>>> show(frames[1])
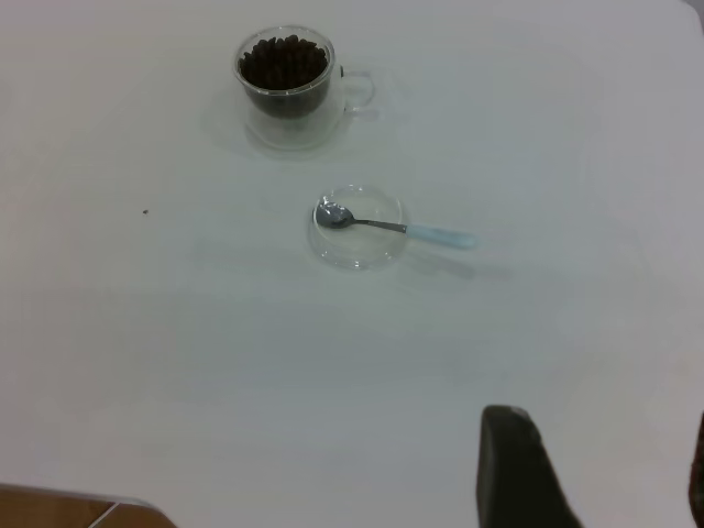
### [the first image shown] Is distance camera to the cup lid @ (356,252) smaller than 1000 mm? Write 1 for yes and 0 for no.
1

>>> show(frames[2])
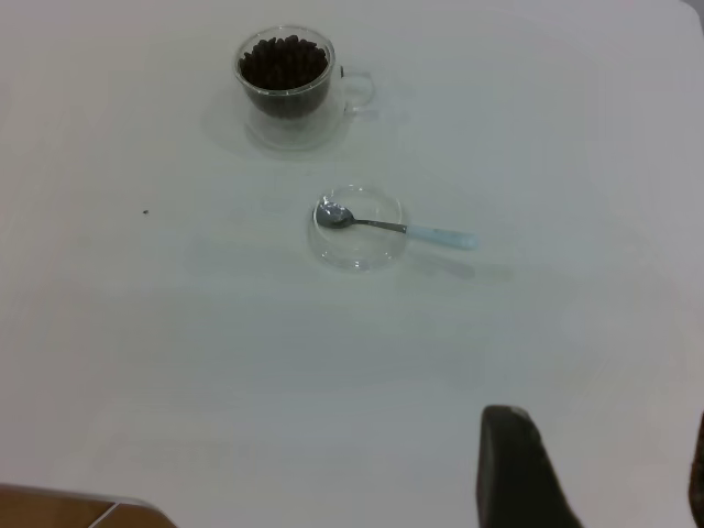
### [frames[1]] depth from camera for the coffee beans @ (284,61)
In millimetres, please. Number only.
580

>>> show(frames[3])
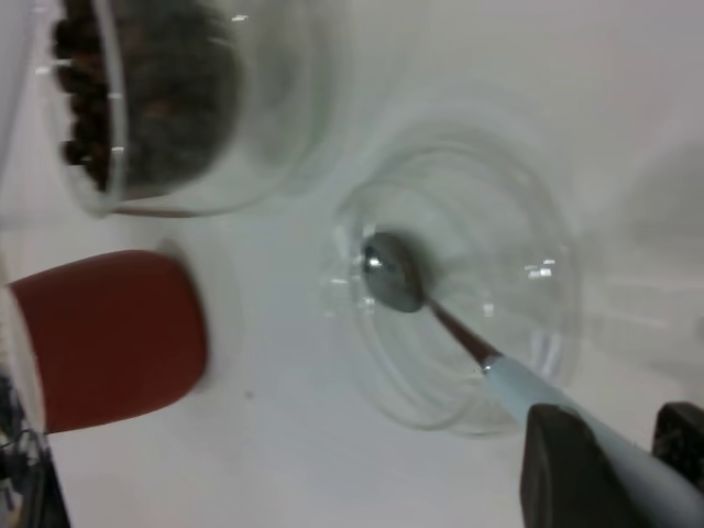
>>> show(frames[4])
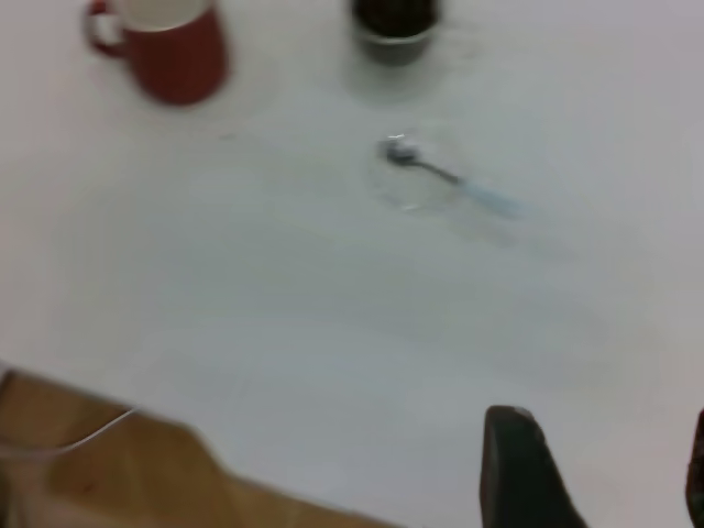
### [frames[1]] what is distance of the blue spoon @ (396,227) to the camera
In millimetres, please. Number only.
567

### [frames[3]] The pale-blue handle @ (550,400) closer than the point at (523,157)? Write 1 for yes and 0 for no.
1

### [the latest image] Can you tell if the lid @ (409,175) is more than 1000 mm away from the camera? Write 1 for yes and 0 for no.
0

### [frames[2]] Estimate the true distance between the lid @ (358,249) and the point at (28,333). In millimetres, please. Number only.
269

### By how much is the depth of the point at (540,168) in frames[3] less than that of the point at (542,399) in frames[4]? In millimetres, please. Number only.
306

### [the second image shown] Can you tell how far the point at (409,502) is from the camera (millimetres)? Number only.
450

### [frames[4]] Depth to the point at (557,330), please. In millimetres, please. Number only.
503

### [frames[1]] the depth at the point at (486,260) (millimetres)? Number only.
547

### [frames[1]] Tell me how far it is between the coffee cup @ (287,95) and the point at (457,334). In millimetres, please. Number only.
239

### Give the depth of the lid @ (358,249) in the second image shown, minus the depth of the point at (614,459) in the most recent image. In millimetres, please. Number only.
97

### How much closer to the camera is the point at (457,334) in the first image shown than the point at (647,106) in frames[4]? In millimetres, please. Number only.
85

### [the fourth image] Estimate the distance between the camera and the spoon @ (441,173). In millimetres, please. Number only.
567

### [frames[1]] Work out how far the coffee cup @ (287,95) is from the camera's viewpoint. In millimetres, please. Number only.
552

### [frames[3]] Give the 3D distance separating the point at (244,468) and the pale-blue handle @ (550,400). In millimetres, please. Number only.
266

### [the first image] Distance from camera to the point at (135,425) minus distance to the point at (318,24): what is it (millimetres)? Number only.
-222

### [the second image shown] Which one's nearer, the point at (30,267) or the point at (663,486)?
point at (663,486)

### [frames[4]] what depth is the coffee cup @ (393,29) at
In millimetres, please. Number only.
555

